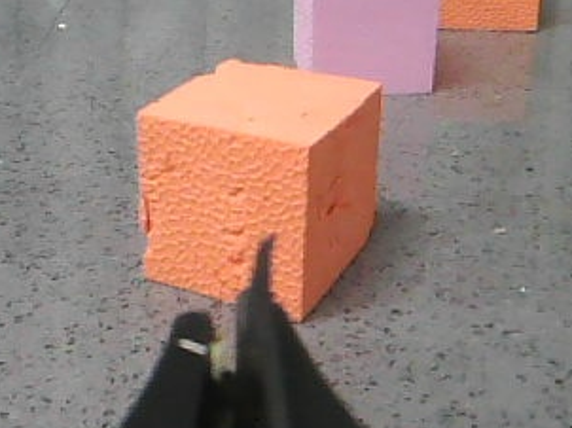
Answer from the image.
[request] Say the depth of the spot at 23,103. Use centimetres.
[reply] The depth is 45.5 cm.
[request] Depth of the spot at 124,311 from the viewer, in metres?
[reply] Roughly 0.298 m.
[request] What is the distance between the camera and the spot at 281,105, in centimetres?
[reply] Around 29.4 cm.
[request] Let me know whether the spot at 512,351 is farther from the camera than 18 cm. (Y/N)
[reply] Y
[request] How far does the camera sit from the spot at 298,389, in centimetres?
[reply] I'd estimate 9.4 cm.
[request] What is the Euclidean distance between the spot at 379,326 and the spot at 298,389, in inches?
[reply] They're about 7.9 in apart.
